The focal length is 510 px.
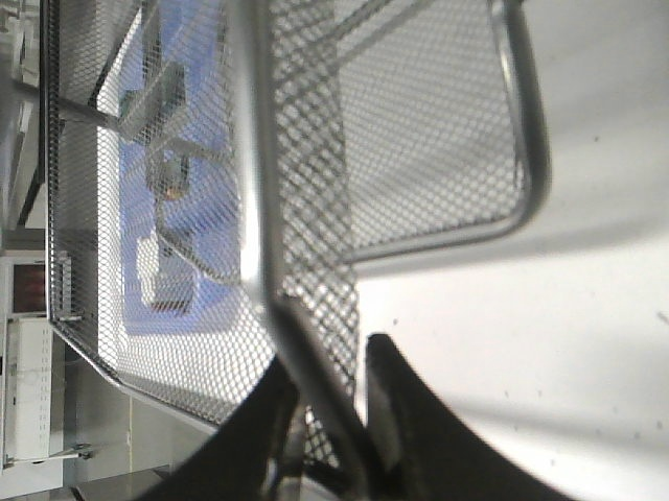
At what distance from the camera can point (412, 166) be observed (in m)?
0.221

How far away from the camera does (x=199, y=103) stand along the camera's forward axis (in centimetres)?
21.6

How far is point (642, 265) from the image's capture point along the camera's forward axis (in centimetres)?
14.7

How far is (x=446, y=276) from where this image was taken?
0.674 ft

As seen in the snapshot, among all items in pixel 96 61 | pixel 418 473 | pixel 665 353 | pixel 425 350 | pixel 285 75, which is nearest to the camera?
pixel 418 473

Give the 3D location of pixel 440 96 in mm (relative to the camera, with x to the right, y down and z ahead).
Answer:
(43, -56, 204)

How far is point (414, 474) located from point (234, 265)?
0.147m

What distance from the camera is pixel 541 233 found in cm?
17.2

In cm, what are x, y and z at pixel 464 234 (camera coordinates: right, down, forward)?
(3.7, -0.1, 14.3)

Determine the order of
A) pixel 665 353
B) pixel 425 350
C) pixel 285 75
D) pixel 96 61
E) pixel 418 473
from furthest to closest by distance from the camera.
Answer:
1. pixel 96 61
2. pixel 425 350
3. pixel 665 353
4. pixel 285 75
5. pixel 418 473

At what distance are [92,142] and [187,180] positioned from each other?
0.079m

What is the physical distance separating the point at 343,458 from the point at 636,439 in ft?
0.364

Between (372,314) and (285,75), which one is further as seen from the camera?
(372,314)

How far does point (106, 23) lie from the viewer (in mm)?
230

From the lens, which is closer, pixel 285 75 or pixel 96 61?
pixel 285 75

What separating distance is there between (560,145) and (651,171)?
2.9 cm

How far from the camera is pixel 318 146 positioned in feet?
0.325

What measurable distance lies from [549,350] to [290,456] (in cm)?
12.0

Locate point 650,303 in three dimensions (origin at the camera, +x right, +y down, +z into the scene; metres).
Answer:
(0.089, 0.018, 0.145)

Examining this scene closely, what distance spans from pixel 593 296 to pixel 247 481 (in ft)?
0.429

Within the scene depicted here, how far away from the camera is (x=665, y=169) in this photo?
0.466 feet

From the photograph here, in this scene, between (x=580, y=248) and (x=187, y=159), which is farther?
(x=187, y=159)

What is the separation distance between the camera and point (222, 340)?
20.9cm
